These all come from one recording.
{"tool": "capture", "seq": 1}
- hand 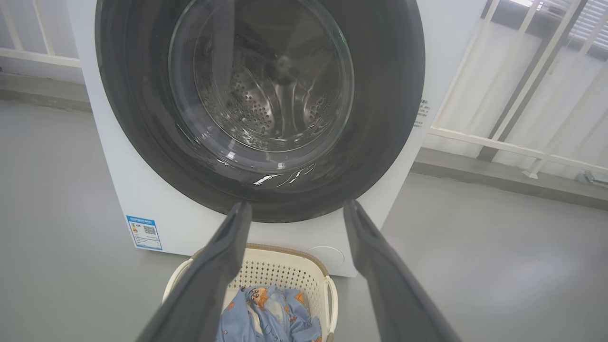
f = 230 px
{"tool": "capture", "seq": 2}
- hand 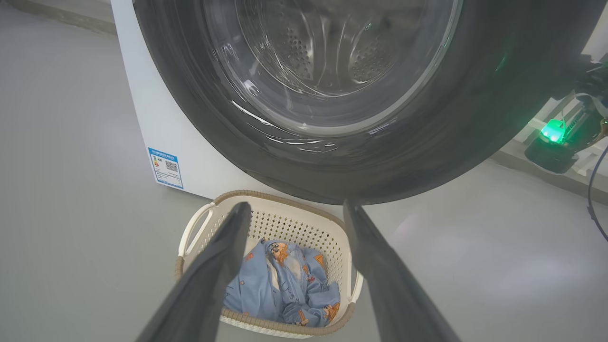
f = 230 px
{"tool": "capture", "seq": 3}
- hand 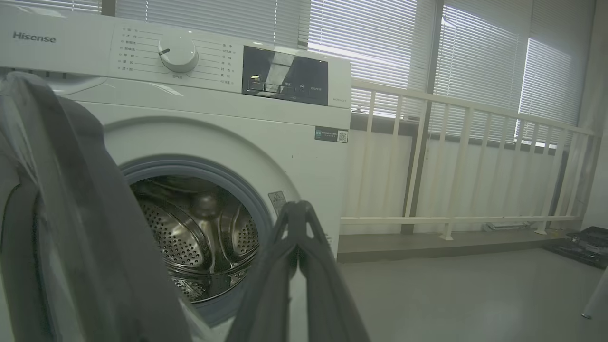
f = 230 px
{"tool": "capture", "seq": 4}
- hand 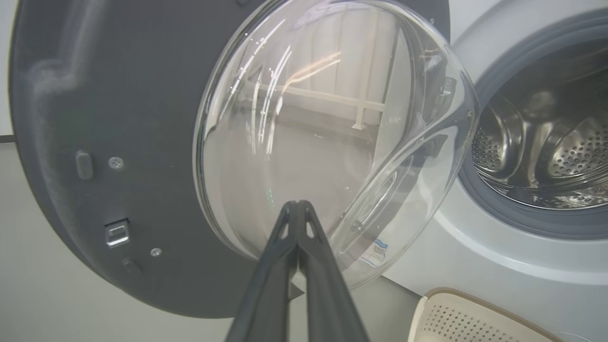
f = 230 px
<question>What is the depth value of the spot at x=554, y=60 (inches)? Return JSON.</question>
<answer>{"result_in": 11.7}</answer>
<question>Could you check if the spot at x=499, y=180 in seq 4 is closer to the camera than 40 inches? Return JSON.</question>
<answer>{"result": true}</answer>
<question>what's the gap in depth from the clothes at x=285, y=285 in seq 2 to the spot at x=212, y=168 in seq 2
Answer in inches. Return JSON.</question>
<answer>{"result_in": 3.2}</answer>
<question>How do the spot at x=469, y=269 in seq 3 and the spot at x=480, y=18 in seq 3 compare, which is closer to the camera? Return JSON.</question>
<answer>{"result": "spot at x=469, y=269 in seq 3"}</answer>
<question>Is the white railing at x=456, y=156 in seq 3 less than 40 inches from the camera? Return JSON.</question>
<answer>{"result": false}</answer>
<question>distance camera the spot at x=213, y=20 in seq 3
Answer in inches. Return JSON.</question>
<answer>{"result_in": 42.5}</answer>
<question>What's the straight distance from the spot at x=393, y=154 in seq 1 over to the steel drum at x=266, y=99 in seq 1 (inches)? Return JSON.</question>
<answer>{"result_in": 9.4}</answer>
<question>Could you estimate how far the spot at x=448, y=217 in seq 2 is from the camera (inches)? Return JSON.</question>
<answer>{"result_in": 29.6}</answer>
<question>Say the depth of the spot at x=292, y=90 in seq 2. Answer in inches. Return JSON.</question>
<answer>{"result_in": 15.6}</answer>
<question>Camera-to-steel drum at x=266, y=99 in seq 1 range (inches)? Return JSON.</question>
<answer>{"result_in": 16.8}</answer>
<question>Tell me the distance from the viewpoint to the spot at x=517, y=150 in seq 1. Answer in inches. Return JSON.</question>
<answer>{"result_in": 48.4}</answer>
